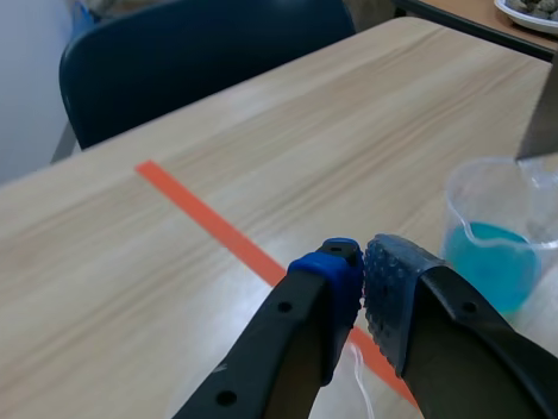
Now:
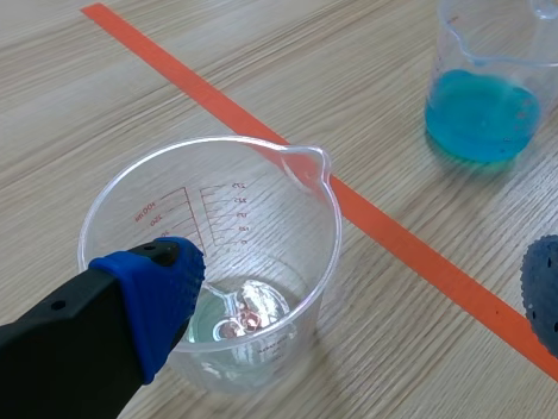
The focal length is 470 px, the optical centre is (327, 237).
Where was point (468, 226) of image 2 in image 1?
hidden
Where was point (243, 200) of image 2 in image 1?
hidden
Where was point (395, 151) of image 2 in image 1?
hidden
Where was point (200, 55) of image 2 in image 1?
[238, 208]
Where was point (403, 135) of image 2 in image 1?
hidden
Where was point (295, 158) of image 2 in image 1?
hidden
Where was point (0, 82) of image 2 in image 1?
[68, 241]
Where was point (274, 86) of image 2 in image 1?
[303, 238]
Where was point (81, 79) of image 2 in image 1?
[136, 236]
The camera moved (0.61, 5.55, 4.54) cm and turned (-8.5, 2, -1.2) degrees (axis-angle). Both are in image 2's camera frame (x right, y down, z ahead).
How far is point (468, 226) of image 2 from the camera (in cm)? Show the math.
Same point in image 1: hidden, so can't triangulate
Depth ≈ 28.4 cm
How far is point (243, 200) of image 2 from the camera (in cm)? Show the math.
Same point in image 1: hidden, so can't triangulate
Depth ≈ 21.3 cm
